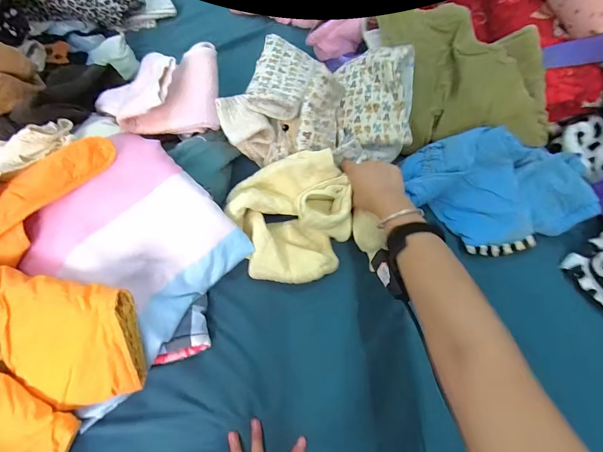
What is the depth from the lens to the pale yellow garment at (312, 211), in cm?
50.4
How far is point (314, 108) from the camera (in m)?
0.51
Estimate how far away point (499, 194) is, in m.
0.48
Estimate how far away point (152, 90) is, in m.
0.49
